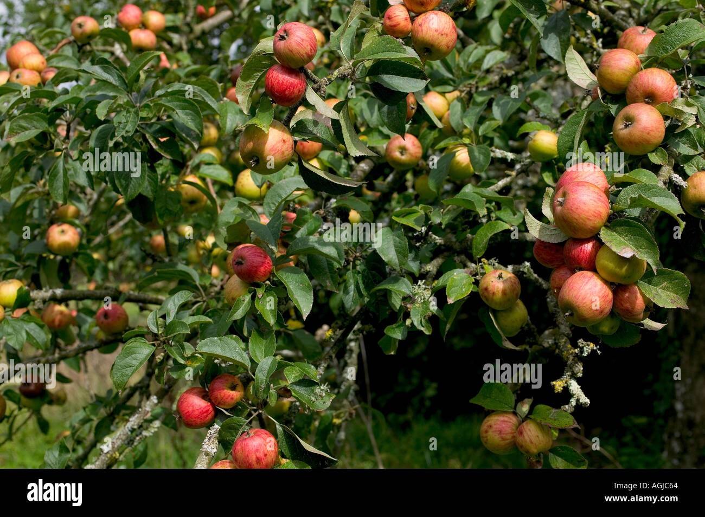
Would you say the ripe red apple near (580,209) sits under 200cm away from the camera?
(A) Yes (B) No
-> (A)
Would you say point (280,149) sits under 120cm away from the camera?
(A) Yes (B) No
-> (A)
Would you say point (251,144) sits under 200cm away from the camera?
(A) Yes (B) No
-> (A)
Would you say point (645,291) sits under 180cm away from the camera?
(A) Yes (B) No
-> (A)
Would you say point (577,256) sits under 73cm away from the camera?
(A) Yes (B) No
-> (B)
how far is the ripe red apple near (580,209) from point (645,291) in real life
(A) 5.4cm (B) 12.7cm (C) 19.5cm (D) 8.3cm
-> (B)
